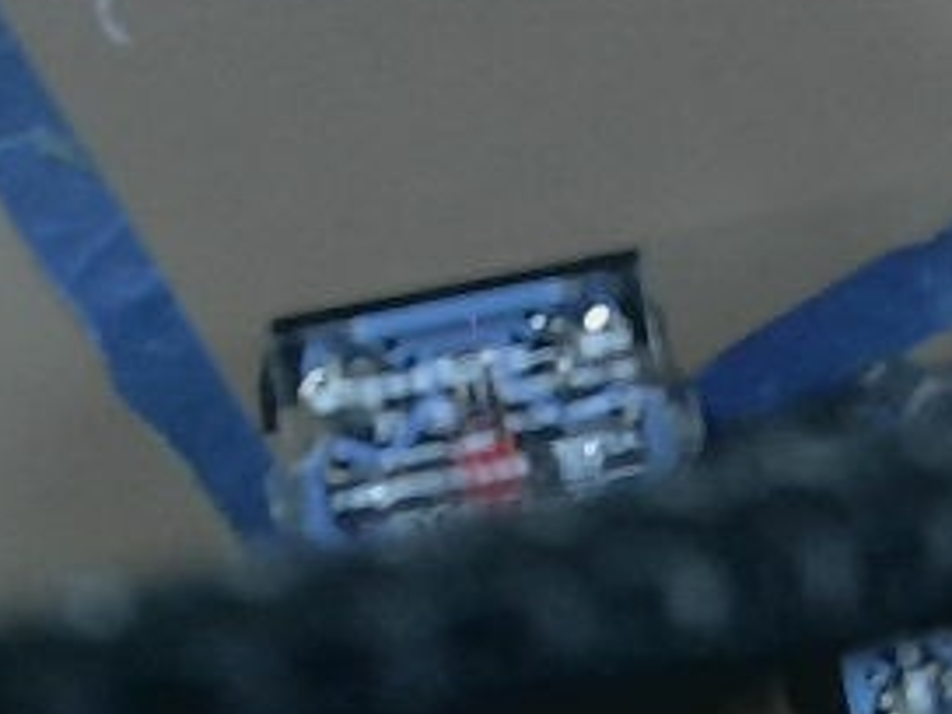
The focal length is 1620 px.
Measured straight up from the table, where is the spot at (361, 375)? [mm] 27 mm
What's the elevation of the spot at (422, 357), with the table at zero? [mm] 27 mm
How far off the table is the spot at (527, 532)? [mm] 27 mm
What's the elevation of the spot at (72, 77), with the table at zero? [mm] 0 mm
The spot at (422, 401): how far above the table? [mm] 28 mm
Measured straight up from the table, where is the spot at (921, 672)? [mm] 28 mm
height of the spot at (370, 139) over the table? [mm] 0 mm
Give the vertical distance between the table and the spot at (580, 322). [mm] 26 mm
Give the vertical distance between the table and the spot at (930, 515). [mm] 27 mm
